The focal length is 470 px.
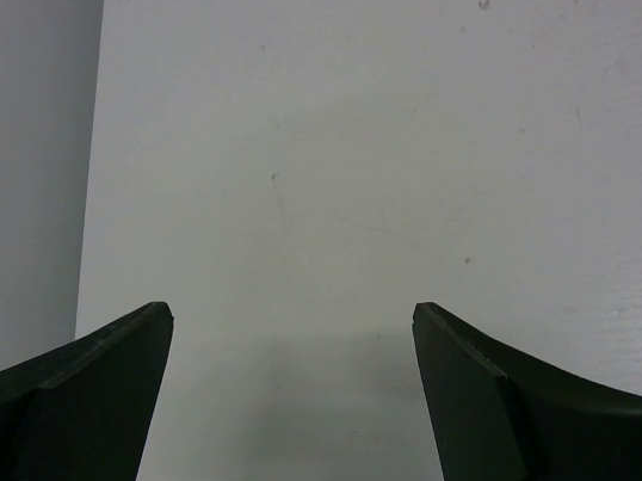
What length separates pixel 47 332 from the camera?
0.398 meters

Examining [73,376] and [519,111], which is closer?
[73,376]

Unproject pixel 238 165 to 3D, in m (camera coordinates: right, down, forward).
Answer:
(-0.052, -0.047, 0.284)

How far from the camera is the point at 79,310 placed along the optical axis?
12.82 inches

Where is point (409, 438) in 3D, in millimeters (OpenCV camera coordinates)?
(39, 87, 200)

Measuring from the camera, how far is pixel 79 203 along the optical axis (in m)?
0.447

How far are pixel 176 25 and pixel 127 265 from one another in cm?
18.4

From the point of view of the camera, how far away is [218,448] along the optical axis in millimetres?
244

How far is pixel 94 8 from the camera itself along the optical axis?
1.638 feet

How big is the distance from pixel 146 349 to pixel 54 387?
4.5 cm

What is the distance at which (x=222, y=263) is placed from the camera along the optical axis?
27.1cm

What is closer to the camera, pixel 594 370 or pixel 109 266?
pixel 594 370

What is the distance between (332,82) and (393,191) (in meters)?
0.079

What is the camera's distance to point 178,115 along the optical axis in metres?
0.321

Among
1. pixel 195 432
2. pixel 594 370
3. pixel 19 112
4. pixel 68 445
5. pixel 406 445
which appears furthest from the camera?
pixel 19 112

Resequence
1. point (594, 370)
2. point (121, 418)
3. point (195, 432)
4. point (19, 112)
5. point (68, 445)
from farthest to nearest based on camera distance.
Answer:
1. point (19, 112)
2. point (195, 432)
3. point (594, 370)
4. point (121, 418)
5. point (68, 445)

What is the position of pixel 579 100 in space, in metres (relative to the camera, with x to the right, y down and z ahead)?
(0.111, -0.060, 0.201)

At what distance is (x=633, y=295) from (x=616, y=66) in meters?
0.097

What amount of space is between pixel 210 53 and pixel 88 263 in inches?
6.91

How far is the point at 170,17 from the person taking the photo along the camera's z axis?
1.151 ft

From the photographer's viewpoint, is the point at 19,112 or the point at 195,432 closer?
the point at 195,432

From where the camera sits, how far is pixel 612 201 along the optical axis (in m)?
0.186

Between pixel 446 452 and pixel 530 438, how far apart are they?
48 millimetres
